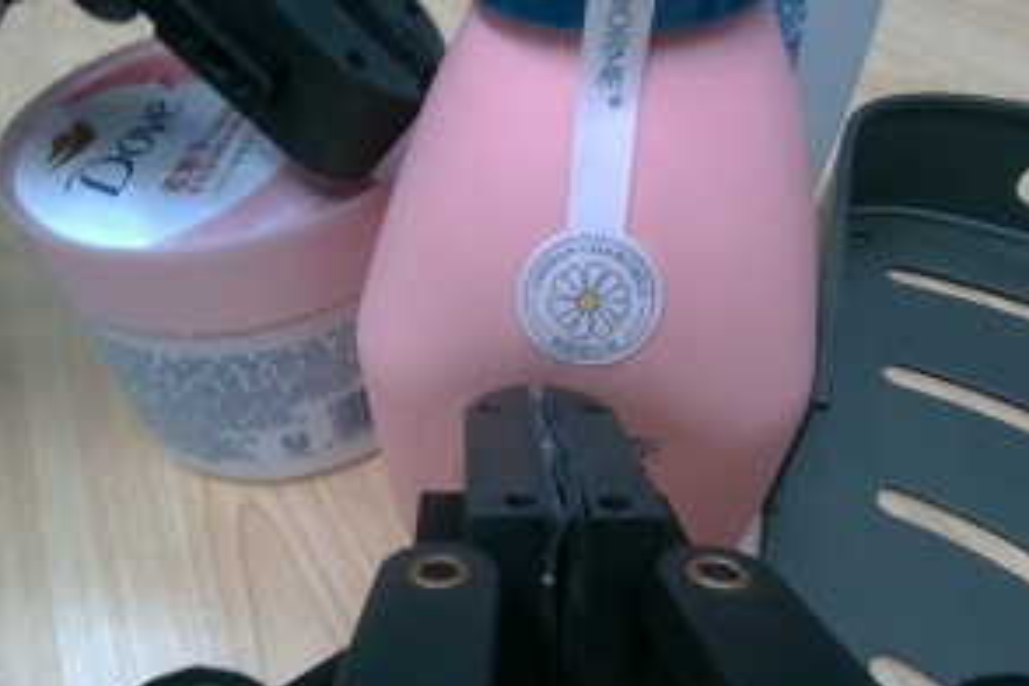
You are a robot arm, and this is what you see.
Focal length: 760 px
From the image, estimate how long the pink-lidded Dove jar really is.
=> About 10.7 centimeters
Of the pink-lidded Dove jar and the tall bottle, which lies nearer to the camera?
=> The tall bottle
